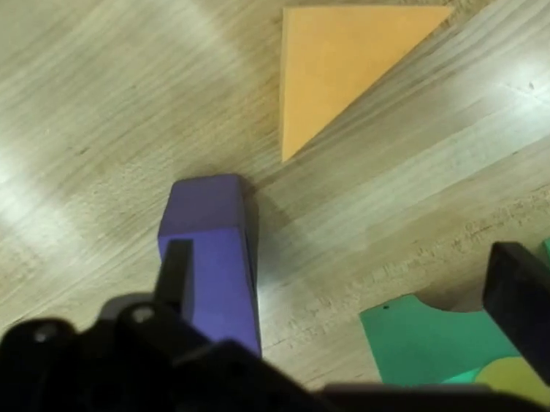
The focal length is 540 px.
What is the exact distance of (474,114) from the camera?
300 millimetres

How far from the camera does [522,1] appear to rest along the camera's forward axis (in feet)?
0.92

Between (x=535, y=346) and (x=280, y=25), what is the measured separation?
0.20 m

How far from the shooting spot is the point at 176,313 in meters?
0.12

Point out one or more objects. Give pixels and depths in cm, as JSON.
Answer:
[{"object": "purple block", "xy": [221, 272], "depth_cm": 23.5}]

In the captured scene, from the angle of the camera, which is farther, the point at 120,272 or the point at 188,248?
the point at 120,272

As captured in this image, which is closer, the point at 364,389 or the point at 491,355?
the point at 364,389

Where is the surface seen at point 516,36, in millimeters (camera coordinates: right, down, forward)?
(125, -89, 286)

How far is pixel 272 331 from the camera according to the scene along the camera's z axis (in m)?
0.35

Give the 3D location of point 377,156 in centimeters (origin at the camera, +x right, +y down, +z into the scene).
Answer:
(5.7, -2.8, 30.6)

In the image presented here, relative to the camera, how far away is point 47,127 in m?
0.29

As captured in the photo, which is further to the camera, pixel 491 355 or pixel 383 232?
pixel 383 232

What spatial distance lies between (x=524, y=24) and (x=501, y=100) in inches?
1.57

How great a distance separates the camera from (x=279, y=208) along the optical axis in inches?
12.37

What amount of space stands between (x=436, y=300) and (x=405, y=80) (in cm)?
14.1

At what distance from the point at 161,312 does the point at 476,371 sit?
0.688 ft

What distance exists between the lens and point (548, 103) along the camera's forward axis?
30.1cm

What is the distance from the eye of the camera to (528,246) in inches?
13.08
